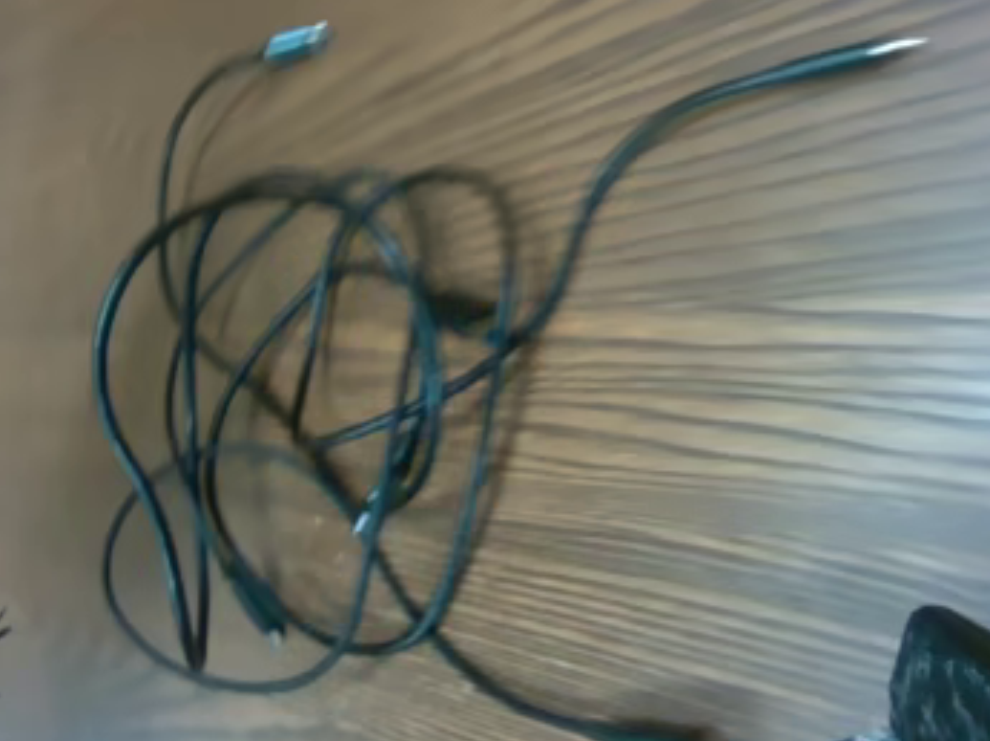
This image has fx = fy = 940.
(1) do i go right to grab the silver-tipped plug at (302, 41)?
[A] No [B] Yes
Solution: A
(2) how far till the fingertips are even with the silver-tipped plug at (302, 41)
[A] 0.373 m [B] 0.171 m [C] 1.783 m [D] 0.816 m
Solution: A
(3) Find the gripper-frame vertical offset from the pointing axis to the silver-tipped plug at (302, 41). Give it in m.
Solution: up by 0.004 m
